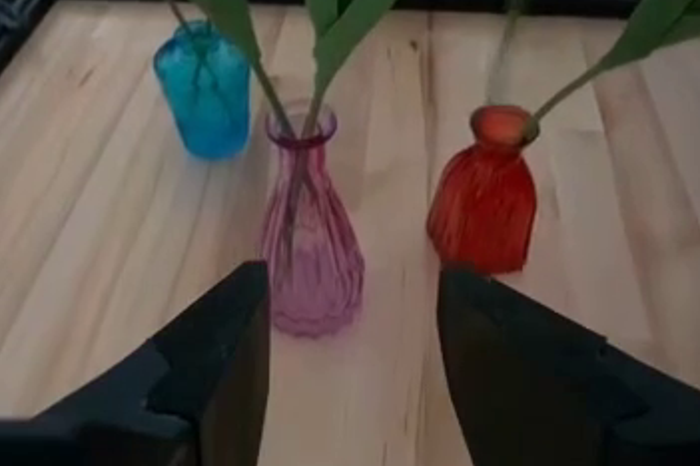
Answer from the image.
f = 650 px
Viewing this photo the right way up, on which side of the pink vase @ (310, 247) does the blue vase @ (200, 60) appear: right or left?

left

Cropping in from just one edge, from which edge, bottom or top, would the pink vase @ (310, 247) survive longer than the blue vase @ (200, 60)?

top

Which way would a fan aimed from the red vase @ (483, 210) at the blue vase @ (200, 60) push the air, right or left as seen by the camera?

left

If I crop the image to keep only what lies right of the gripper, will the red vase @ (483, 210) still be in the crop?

yes

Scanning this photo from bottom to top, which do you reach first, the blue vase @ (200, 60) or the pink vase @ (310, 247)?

the pink vase

